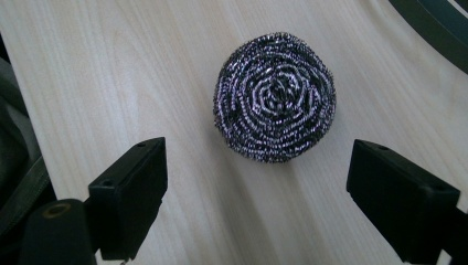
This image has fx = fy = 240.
In the real world, how wide is the round steel wool scourer (centimetres)? Return JSON.
Answer:
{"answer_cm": 6}
Find the distance between the round steel wool scourer and the camera. I need it in centimetres. Return JSON.
Answer:
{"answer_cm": 11}
